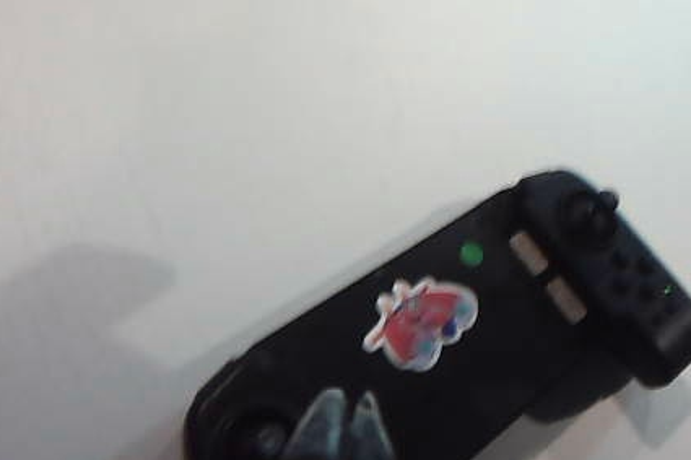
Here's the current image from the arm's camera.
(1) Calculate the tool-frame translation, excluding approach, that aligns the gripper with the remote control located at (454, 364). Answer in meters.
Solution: right 0.022 and down 0.142
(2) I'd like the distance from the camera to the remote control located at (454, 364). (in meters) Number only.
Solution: 0.291
